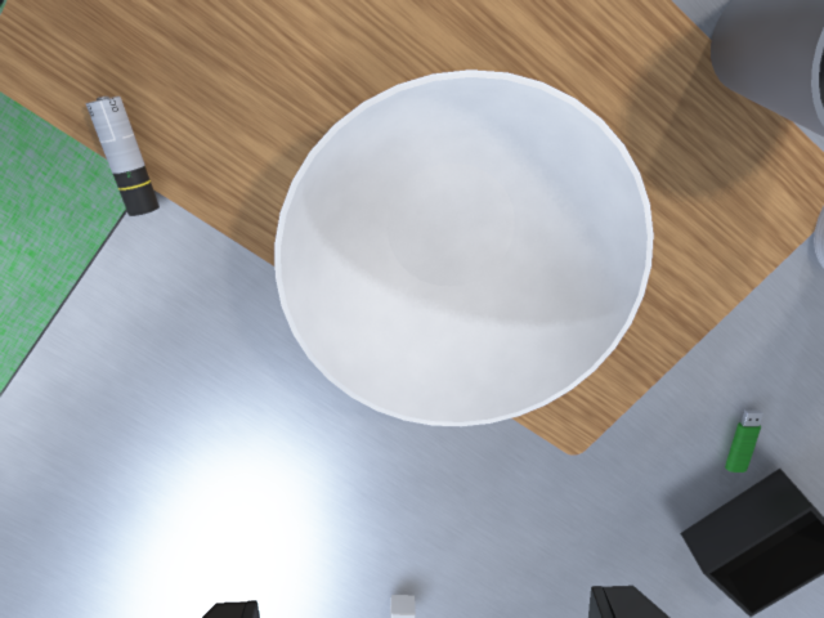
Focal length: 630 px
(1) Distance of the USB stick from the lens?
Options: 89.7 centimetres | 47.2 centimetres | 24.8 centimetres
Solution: 47.2 centimetres
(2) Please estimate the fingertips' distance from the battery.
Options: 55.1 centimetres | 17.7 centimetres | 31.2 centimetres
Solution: 31.2 centimetres
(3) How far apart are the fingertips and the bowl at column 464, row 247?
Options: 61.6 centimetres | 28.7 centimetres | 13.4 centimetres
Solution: 28.7 centimetres
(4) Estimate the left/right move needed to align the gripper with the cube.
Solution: left by 0.7 centimetres
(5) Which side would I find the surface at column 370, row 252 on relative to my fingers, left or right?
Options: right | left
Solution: left
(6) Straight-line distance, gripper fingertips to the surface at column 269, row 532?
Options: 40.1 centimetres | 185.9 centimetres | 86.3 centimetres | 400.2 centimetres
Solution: 40.1 centimetres
